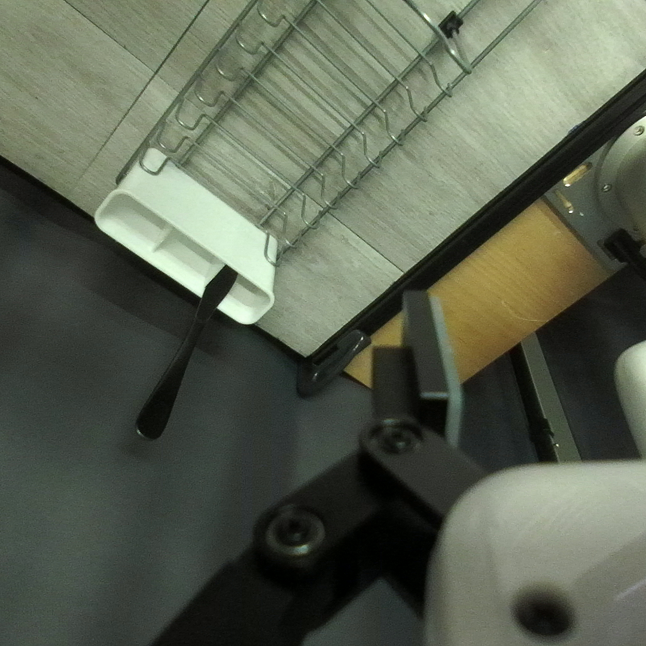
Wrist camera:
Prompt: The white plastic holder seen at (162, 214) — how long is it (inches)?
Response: 6

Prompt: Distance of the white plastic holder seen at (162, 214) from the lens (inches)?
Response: 20

